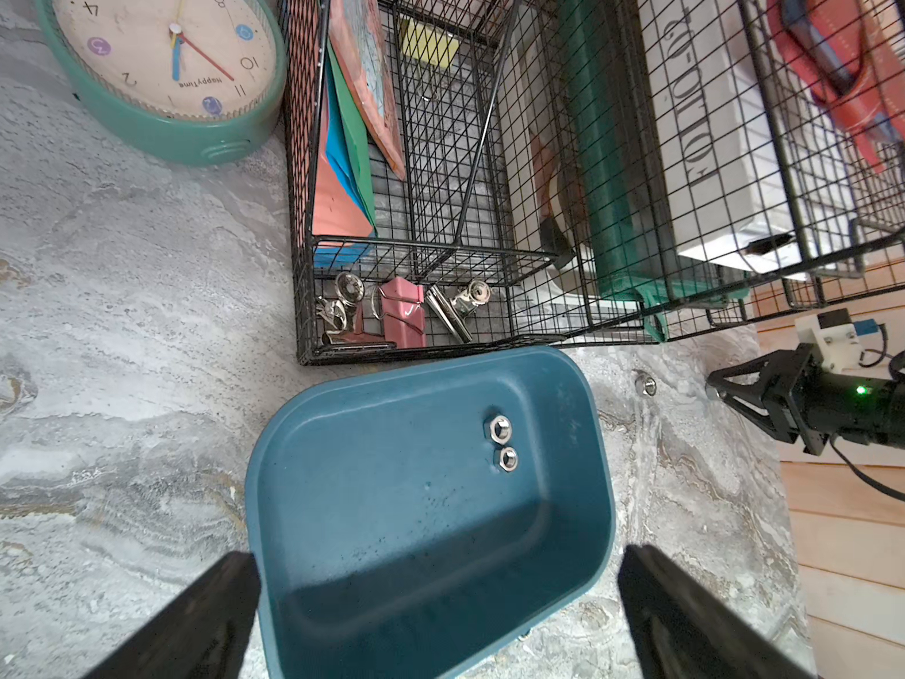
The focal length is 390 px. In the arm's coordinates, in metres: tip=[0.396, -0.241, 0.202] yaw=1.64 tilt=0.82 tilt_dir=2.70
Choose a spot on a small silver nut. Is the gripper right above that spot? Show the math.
Small silver nut: pixel (497, 426)
Where the gripper would land: (311, 482)
Offset right in the picture: about 0.145 m
Offset up in the picture: about 0.035 m
Picture right, in the arm's axes = (cos(yaw), sin(yaw)) = (cos(1.64), sin(1.64)) = (-0.069, 0.998)
Picture up, in the arm's axes = (-sin(yaw), cos(yaw)) = (-0.998, -0.069)
Move = offset right * picture right + offset up * picture up = 0.145 * (-0.069, 0.998) + 0.035 * (-0.998, -0.069) = (-0.045, 0.142) m
New position = tip + move = (0.396, -0.241) + (-0.045, 0.142) = (0.351, -0.099) m
Distance to move = sqrt((-0.045)^2 + 0.142^2) = 0.149 m
Lined up (within 0.02 m)? 0.149 >= 0.02, so no
